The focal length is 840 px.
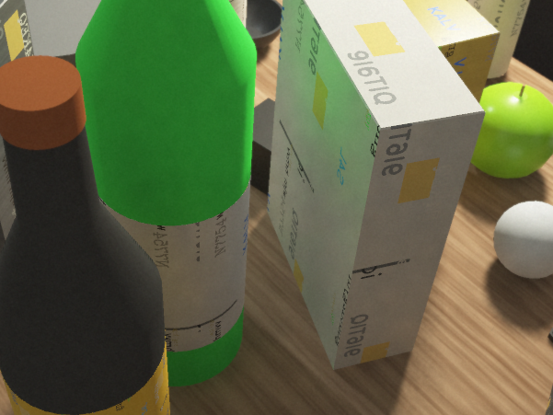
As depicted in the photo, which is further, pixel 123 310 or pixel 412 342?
pixel 412 342

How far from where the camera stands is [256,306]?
598 mm

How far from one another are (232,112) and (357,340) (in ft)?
0.683

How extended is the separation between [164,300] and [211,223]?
65 mm

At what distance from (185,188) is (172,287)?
0.258 ft

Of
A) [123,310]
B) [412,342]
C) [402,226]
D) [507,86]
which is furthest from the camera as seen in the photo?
[507,86]

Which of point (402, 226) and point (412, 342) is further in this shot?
point (412, 342)

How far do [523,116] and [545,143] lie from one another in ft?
0.093

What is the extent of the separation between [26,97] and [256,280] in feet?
1.168

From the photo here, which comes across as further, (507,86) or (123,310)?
(507,86)

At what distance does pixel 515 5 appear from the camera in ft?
2.419

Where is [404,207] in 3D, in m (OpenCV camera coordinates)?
(0.070, 0.000, 0.461)

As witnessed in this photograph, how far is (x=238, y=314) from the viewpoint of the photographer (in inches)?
21.17

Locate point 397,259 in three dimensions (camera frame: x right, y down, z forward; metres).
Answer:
(0.071, 0.030, 0.494)

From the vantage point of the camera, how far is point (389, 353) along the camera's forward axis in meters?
0.572

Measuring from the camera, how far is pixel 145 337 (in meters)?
0.356

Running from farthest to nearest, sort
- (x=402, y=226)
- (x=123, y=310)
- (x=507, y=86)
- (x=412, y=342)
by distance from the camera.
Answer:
(x=507, y=86)
(x=412, y=342)
(x=402, y=226)
(x=123, y=310)

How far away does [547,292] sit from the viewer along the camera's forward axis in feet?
2.043

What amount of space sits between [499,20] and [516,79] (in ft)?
0.254

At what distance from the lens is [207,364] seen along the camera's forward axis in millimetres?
541

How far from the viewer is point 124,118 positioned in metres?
0.389

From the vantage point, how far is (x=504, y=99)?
0.663 m

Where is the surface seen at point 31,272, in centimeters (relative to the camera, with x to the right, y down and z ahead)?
(-9.4, 2.5, 32.4)
